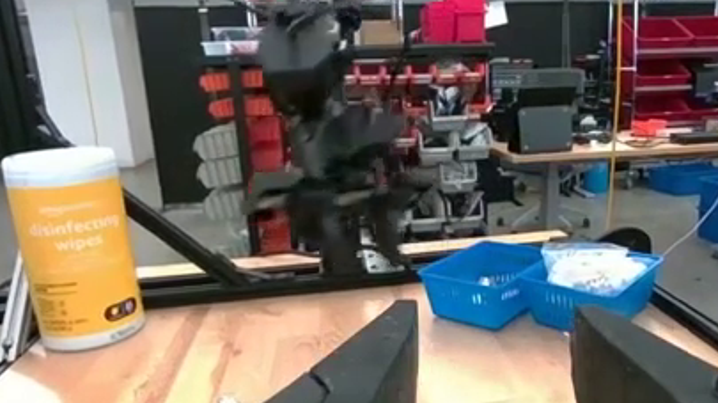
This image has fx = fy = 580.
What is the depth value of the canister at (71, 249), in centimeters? Looks like 59.8 cm.
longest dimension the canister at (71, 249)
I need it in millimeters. I'd put the canister at (71, 249) at 215 mm.
